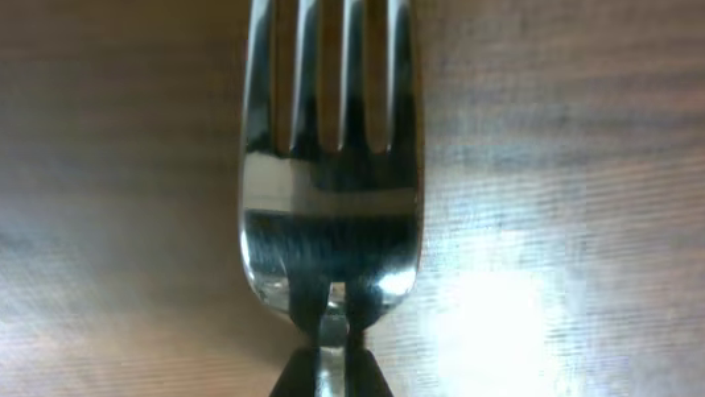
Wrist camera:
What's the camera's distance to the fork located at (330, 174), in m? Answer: Approx. 0.072 metres
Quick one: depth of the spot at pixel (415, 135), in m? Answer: Approx. 0.073 metres
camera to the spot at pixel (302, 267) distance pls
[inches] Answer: Approx. 3.0 inches
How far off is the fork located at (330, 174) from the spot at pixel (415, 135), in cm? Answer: Approx. 1.6 centimetres
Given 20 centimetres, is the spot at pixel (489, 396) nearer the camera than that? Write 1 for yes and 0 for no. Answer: 1
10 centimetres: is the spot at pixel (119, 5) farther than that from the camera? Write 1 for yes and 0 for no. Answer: 0
